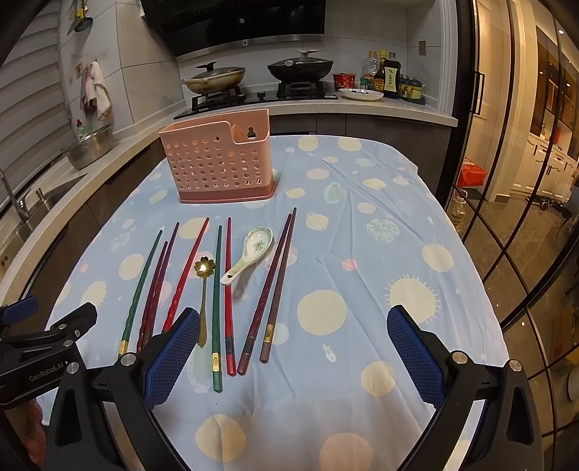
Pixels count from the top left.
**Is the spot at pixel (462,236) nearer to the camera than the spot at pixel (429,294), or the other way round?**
The spot at pixel (429,294)

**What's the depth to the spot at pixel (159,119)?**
39.2 inches

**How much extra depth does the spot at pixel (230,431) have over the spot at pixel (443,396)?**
3.7 inches

